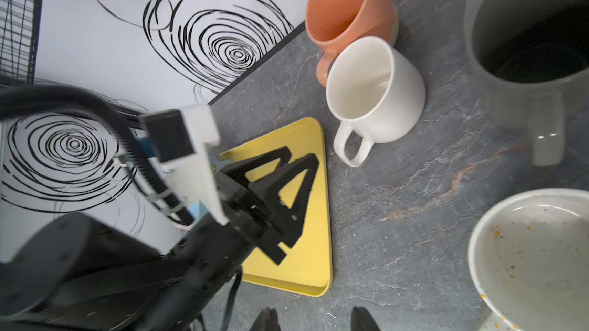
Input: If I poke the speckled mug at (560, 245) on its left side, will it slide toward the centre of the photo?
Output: No
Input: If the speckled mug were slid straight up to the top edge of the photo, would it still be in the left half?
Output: No
